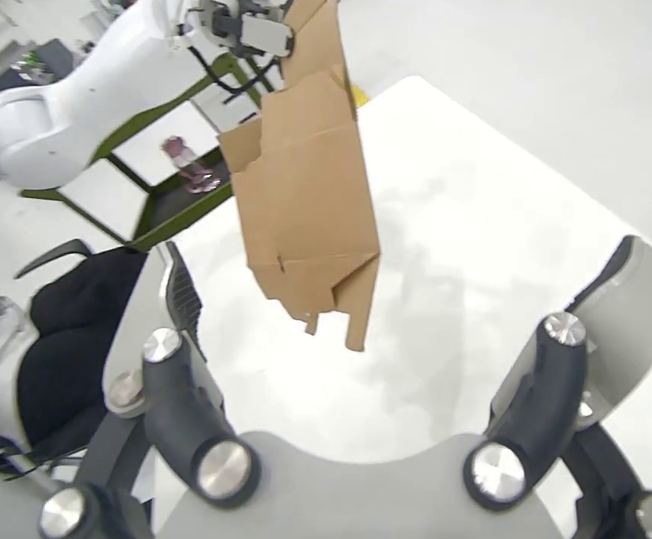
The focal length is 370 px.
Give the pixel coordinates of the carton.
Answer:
(305,191)

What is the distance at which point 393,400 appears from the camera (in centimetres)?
37.1

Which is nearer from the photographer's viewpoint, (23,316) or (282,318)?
(282,318)

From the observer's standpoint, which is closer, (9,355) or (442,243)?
(442,243)

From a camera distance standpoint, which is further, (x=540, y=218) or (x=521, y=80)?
(x=521, y=80)

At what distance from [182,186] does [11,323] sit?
590 mm

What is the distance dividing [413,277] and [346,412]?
0.526 feet

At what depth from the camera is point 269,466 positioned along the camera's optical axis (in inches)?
2.76

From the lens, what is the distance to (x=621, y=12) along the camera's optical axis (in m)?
1.223

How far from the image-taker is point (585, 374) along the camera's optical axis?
0.238 feet

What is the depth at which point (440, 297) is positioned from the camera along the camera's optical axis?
0.396 metres

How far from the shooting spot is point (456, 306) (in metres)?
0.379

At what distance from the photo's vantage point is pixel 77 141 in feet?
1.549

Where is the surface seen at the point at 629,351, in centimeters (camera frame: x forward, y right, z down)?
(7.5, 6.9, 2.0)

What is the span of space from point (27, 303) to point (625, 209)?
4.997 feet

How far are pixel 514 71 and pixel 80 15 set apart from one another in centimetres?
547.3

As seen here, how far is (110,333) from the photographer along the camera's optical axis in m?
0.808

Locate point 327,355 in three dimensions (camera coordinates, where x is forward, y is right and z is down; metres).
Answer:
(0.443, 0.003, 0.097)
